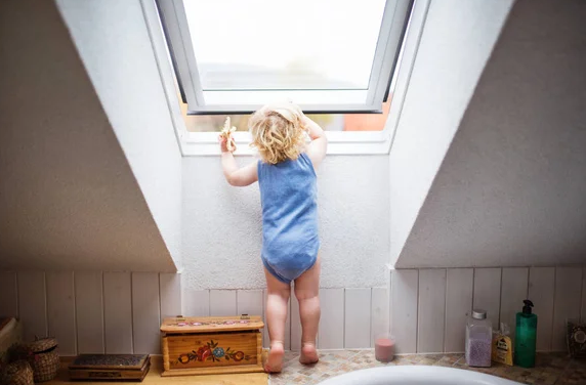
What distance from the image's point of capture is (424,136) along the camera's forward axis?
168cm

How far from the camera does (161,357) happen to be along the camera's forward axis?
2.07 meters

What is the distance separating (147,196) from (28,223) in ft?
1.43

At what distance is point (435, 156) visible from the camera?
1.60 metres

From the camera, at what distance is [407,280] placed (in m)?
2.09

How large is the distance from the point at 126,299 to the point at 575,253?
5.81 feet

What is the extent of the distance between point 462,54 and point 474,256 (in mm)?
952

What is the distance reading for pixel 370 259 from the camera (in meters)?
2.12

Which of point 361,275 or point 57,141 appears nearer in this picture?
point 57,141

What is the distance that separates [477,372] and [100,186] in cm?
147

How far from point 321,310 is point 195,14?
48.2 inches

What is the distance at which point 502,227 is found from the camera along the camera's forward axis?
1.87m

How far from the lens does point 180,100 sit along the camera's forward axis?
80.3 inches

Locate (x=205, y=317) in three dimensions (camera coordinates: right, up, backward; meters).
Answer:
(-0.34, -0.49, -2.02)

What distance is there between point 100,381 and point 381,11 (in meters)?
1.65

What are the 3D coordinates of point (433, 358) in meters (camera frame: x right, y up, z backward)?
(0.56, -0.67, -2.09)

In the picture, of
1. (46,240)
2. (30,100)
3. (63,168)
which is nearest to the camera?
(30,100)

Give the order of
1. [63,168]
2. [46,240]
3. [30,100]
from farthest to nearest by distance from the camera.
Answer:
1. [46,240]
2. [63,168]
3. [30,100]

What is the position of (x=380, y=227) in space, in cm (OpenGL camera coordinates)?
(35, -14, -211)

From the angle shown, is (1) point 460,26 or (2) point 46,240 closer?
(1) point 460,26

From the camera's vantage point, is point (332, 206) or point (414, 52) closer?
point (414, 52)

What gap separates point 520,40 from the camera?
3.88ft

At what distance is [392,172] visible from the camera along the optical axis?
2041 millimetres
